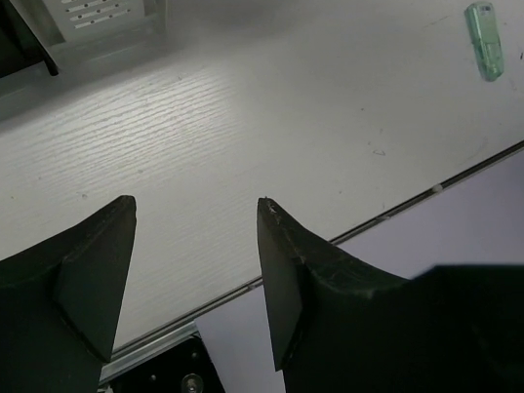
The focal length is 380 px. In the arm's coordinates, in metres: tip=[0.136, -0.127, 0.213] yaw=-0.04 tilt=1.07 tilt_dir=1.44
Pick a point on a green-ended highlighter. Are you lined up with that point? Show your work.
Green-ended highlighter: at (481, 13)
Going straight down, the gripper lands at: (167, 220)
Error right in the picture ≈ 0.330 m
Error up in the picture ≈ 0.221 m
Picture right, in the arm's axes = (cos(yaw), sin(yaw)) = (cos(-0.04), sin(-0.04)) = (0.999, -0.040)
Picture up, in the arm's axes = (-sin(yaw), cos(yaw)) = (0.040, 0.999)
Move = error right × picture right + error up × picture up = 0.330 × (0.999, -0.040) + 0.221 × (0.040, 0.999) = (0.339, 0.208) m
New position = tip + move = (0.136, -0.127) + (0.339, 0.208) = (0.475, 0.081) m
Length of the move = √(0.339² + 0.208²) = 0.398 m
Lined up (within 0.02 m)? 0.398 ≥ 0.02, so no
